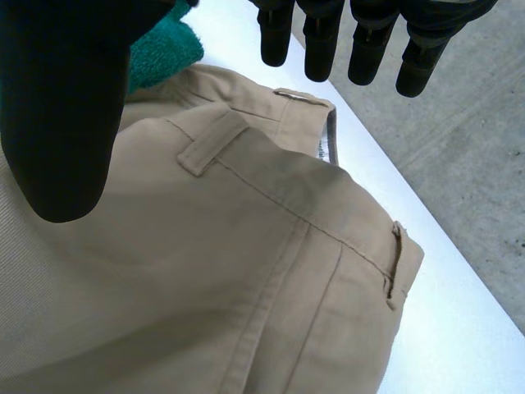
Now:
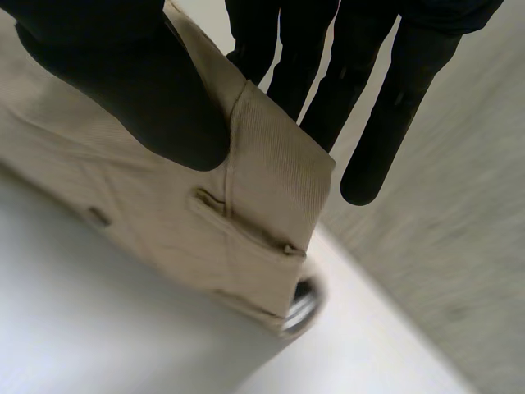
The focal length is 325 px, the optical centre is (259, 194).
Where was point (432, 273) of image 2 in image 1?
[503, 205]
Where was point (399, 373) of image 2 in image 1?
[446, 294]
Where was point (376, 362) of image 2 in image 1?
[425, 280]
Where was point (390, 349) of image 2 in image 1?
[440, 271]
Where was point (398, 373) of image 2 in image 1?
[445, 293]
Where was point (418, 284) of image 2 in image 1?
[483, 214]
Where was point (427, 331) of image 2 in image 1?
[482, 261]
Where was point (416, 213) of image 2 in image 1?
[500, 138]
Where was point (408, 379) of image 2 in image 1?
[454, 301]
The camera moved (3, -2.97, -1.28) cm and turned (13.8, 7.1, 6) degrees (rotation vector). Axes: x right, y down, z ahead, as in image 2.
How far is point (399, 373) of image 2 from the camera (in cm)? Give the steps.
Same point in image 1: (446, 294)
Lens distortion: small
Corrected for the turn = (446, 294) rotated by (-13.8, -7.1, -6) degrees = (425, 358)
Shift in x = 425 − 399 = 26 px
Pixels from centre = 425 − 259 = 166 px
Depth = (focal length × move right − pixels from centre × move ahead) / shift = (325 × 3 − 166 × (-1.28)) / 26 = (975 − (-212.48)) / 26 = 1187.48 / 26 = 45.7 cm
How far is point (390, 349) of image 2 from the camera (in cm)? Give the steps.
Same point in image 1: (440, 271)
Lens distortion: small
Corrected for the turn = (440, 271) rotated by (-13.8, -7.1, -6) degrees = (414, 334)
Shift in x = 414 − 390 = 24 px
Pixels from centre = 414 − 259 = 155 px
Depth = (focal length × move right − pixels from centre × move ahead) / shift = (325 × 3 − 155 × (-1.28)) / 24 = (975 − (-198.4)) / 24 = 1173.4 / 24 = 48.9 cm
